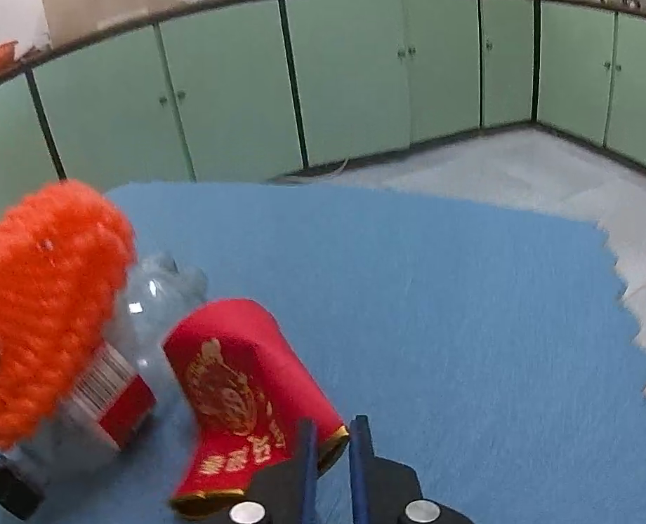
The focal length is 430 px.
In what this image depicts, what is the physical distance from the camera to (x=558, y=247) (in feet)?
0.909

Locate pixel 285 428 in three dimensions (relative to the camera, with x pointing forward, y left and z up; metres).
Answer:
(0.137, 0.013, -0.056)

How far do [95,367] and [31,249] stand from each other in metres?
0.064

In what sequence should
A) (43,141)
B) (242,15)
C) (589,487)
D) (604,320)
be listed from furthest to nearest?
(242,15) → (43,141) → (604,320) → (589,487)

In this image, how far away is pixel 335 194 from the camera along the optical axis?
0.392 meters

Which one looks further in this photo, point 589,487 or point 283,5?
point 283,5

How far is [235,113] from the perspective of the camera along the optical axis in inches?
56.99

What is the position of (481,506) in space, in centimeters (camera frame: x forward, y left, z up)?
(14.2, -6.3, -9.5)

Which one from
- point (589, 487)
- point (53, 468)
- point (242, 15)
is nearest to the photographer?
point (589, 487)

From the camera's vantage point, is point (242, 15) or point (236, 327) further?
point (242, 15)

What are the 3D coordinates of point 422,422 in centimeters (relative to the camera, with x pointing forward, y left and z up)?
(18.2, -4.5, -7.2)

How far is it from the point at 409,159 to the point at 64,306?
5.936 ft

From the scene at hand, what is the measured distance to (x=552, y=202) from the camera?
1398 mm

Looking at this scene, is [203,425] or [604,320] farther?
[604,320]

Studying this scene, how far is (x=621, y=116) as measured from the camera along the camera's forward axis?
1.579m

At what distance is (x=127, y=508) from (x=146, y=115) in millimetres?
1391

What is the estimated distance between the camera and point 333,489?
0.161 metres

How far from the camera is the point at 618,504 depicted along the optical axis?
122 mm

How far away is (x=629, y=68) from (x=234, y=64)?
5.452 ft

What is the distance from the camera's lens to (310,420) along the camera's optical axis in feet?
0.363

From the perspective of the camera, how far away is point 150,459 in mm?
182

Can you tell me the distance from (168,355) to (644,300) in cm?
119.5

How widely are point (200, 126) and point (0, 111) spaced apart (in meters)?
0.713
